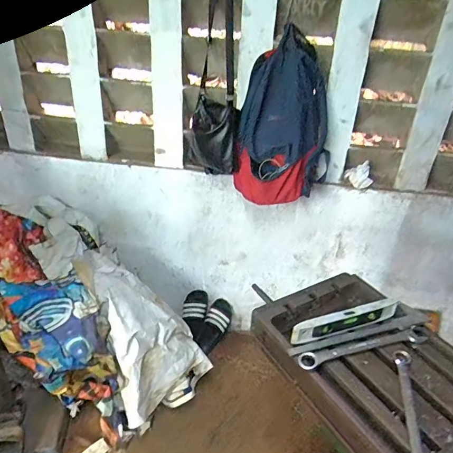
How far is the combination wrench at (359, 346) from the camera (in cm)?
70.0
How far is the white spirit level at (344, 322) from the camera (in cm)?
73.1
